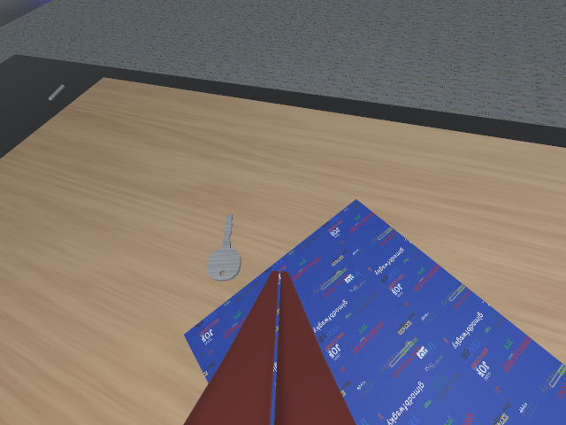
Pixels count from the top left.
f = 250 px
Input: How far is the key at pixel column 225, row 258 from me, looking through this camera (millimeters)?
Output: 186mm from the camera.
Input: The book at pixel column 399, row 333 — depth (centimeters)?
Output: Close to 13.7cm.
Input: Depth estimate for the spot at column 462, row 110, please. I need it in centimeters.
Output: 148.8cm or so.
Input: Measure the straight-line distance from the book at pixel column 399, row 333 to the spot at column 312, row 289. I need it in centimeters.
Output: They're about 5.2cm apart.
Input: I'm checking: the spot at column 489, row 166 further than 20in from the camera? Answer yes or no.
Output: no
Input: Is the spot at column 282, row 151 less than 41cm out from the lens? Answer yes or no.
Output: yes
